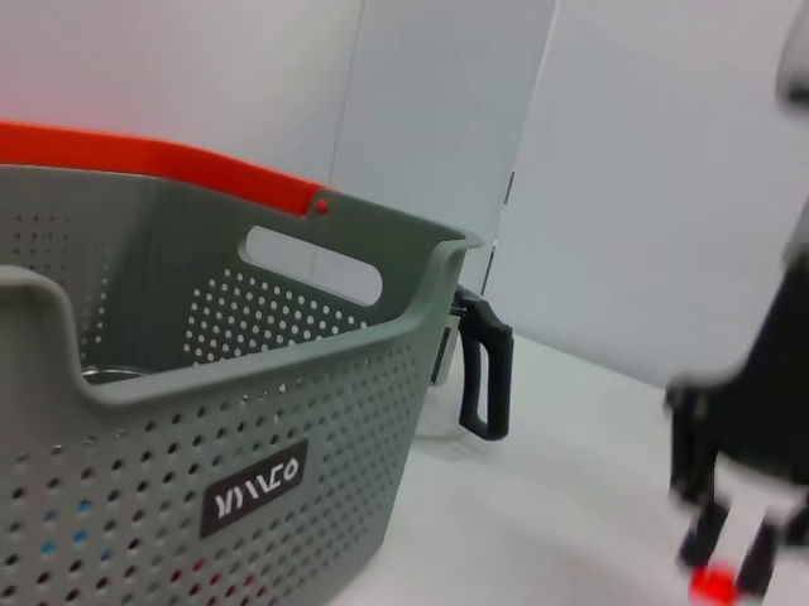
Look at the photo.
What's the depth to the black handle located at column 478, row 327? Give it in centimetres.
59.7 cm.
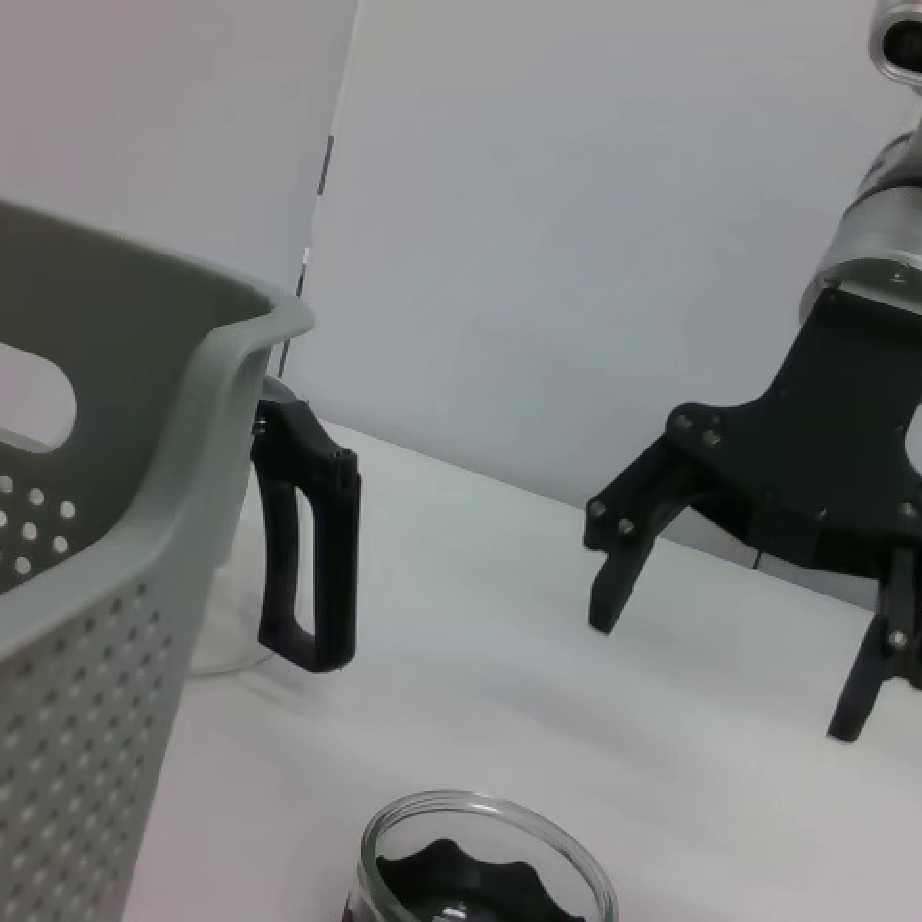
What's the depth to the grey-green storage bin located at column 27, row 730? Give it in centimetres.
20.0 cm.
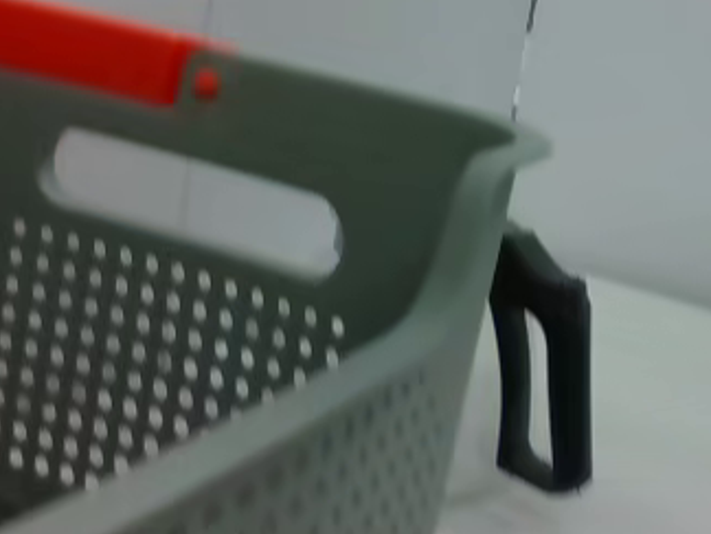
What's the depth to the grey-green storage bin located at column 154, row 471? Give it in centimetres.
20.6 cm.
